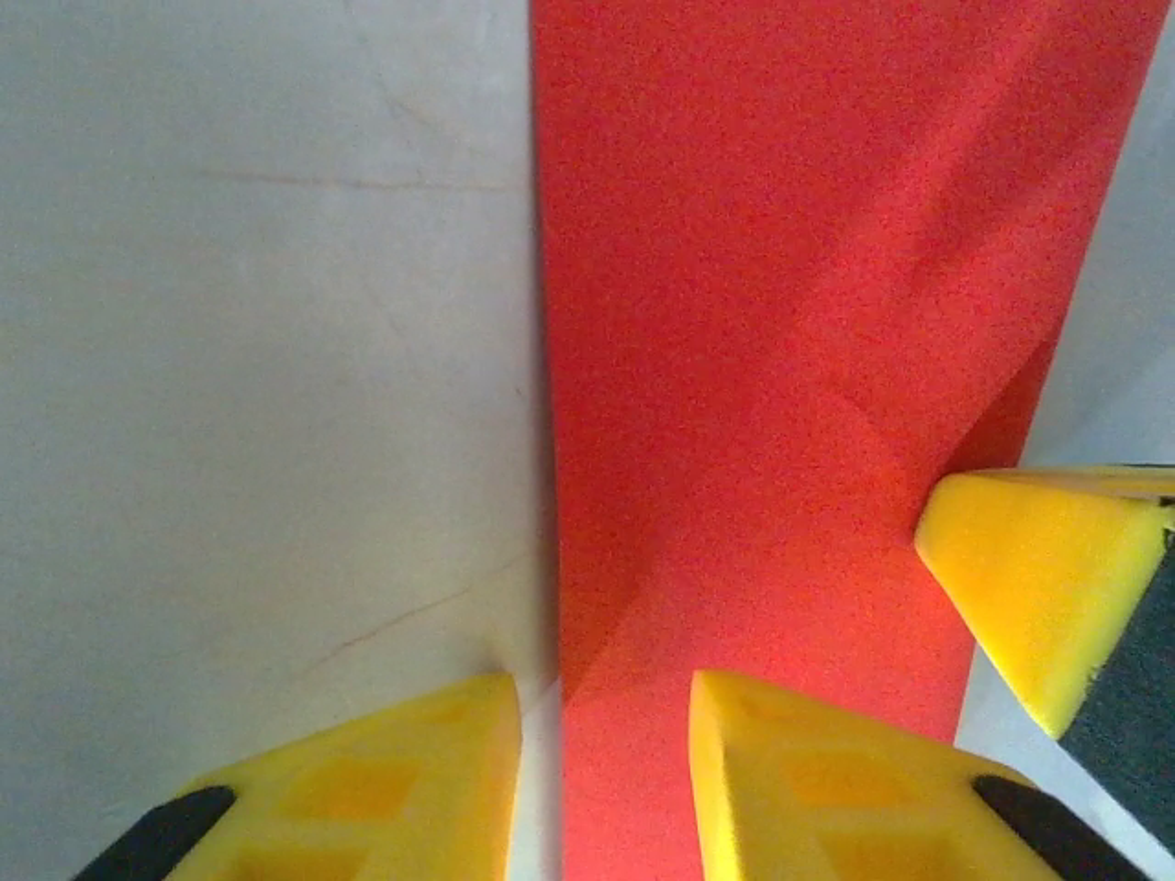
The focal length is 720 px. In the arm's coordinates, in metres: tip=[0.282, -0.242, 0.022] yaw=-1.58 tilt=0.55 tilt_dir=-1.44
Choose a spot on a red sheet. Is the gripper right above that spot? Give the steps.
Red sheet: pixel (821, 210)
Going straight down, the gripper lands at: (577, 682)
Error right in the image ≈ 0.035 m
Error up in the image ≈ 0.060 m
Image right, in the arm's axes = (cos(yaw), sin(yaw)) = (cos(-1.58), sin(-1.58)) = (-0.009, -1.000)
Image up, in the arm's axes = (-sin(yaw), cos(yaw)) = (1.000, -0.009)
Move = error right * image right + error up * image up = 0.035 * (-0.009, -1.000) + 0.060 * (1.000, -0.009) = (0.060, -0.036) m
New position = tip + move = (0.282, -0.242) + (0.060, -0.036) = (0.342, -0.278) m
Distance to move = sqrt(0.060^2 + (-0.036)^2) = 0.070 m
Lined up (within 0.02 m)? 0.070 >= 0.02, so no
